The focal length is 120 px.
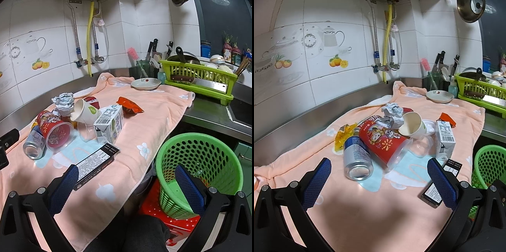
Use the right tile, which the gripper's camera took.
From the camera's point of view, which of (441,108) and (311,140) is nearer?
(311,140)

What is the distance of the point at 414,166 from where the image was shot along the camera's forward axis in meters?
0.28

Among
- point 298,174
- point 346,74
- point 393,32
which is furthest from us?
point 393,32

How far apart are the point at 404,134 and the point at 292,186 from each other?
293 mm

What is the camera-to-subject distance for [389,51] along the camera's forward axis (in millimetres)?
647

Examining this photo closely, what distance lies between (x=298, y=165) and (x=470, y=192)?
1.357 feet

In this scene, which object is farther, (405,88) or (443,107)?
(405,88)

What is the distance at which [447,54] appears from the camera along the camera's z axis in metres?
0.71

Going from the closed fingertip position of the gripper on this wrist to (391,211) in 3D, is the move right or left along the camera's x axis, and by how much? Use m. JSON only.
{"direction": "right", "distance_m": 0.024}

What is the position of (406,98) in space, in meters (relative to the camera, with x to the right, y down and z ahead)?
(0.164, -0.168, 0.711)

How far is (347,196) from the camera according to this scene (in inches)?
8.70

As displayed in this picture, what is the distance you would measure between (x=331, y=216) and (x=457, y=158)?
1.127 feet

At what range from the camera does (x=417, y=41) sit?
2.064 ft

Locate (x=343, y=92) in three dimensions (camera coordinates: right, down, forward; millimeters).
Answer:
(-166, -152, 512)

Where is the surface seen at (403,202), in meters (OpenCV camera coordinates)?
(0.048, 0.154, 0.204)

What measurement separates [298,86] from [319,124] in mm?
169

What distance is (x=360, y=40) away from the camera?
1.595 ft

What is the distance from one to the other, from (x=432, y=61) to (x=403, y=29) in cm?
35.9

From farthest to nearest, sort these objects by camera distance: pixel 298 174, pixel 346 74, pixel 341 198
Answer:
pixel 346 74, pixel 298 174, pixel 341 198

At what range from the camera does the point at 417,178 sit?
25.1cm

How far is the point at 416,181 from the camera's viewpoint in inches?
9.63

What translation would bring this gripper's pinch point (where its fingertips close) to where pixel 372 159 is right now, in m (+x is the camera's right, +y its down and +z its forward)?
(-0.020, 0.058, 0.189)

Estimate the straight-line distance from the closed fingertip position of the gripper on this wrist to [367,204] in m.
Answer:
0.15

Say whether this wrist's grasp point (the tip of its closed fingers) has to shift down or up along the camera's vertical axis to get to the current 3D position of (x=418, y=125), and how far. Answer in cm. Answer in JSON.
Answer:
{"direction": "up", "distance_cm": 3.4}

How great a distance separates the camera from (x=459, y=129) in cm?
39.0

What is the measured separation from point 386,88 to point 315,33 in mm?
516
